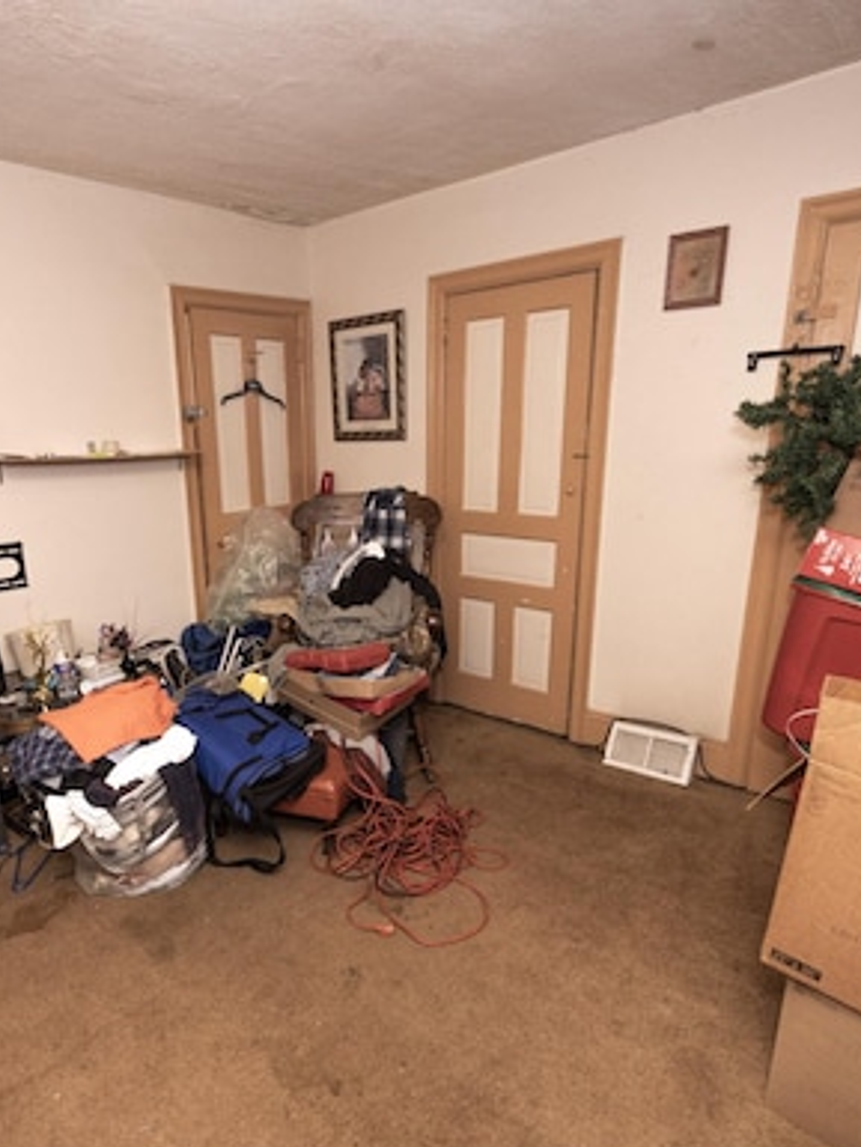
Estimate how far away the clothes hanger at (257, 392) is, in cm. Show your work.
Edge pixels: (218, 399), (286, 404)
Real size: about 34.0 cm
Size in the image = sqrt((286 - 218)^2 + (404 - 399)^2) = 68 px
Focal length: about 720 px
Distance from the camera = focal length * real size / size in the image = 720 * 34.0 / 68 = 360.0 cm
